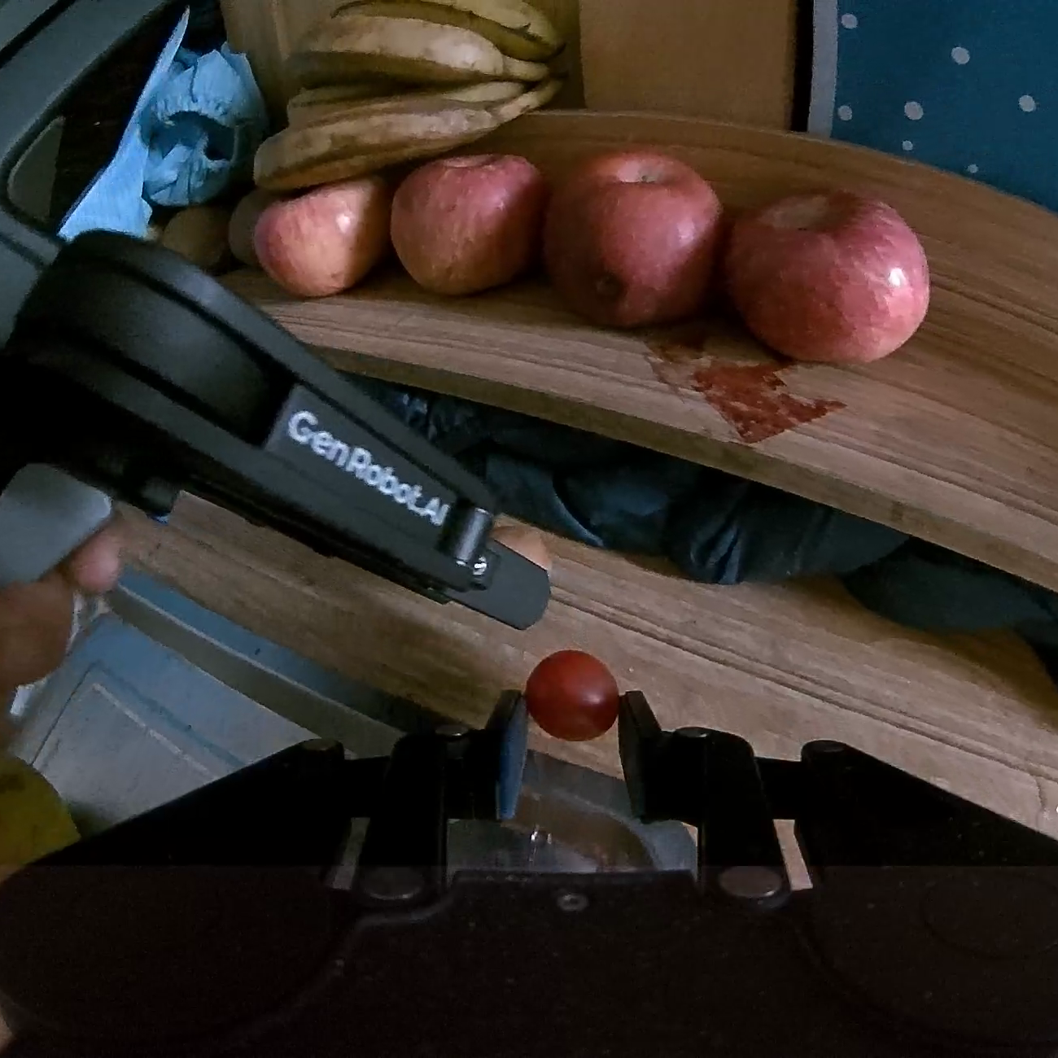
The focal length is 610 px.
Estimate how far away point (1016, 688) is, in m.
0.179
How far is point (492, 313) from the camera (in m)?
0.225
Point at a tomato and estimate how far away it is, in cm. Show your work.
Pixel: (572, 696)
Edges: (539, 663), (606, 730)
Size in pixels = sqrt((606 - 539)^2 + (730 - 663)^2) = 95 px
Physical size: about 2.4 cm
Distance = focal length * physical size / size in pixels = 610 * 2.4 / 95 = 15.4 cm
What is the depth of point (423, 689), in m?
0.201
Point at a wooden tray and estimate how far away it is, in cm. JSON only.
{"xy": [1042, 431], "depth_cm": 16.6}
